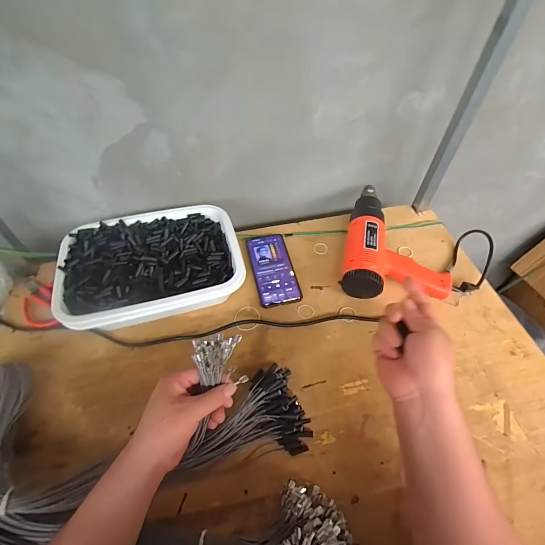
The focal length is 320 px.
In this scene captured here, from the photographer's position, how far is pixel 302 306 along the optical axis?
57.1 cm

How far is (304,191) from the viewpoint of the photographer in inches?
27.45

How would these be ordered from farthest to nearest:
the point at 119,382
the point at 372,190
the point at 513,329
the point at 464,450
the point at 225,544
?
the point at 372,190 > the point at 513,329 > the point at 119,382 > the point at 225,544 > the point at 464,450

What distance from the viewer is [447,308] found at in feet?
1.84

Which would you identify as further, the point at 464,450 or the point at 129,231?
the point at 129,231

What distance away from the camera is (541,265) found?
1065mm

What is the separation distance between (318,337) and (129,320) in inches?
11.92

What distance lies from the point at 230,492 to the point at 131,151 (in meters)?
0.55

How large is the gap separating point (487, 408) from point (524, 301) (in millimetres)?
894

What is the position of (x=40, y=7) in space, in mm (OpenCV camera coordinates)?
(-300, -343, 412)

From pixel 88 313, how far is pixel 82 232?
0.17 metres

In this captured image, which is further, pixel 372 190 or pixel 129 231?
pixel 372 190

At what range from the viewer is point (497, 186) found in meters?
0.87

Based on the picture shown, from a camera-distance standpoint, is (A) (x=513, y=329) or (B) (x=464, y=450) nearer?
(B) (x=464, y=450)

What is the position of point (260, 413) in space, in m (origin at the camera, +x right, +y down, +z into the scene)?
(-0.016, 0.199, 0.451)

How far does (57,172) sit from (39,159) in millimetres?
43

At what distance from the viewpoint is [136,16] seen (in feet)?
1.37

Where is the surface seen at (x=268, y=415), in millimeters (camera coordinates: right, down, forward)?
(-5, 202, 450)

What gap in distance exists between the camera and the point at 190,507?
15.98 inches

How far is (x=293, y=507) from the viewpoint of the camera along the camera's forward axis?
36.3 cm

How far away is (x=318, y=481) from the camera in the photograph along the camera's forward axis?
0.41 metres

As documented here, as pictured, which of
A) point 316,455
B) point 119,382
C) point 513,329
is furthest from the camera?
point 513,329

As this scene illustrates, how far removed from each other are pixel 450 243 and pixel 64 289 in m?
0.72
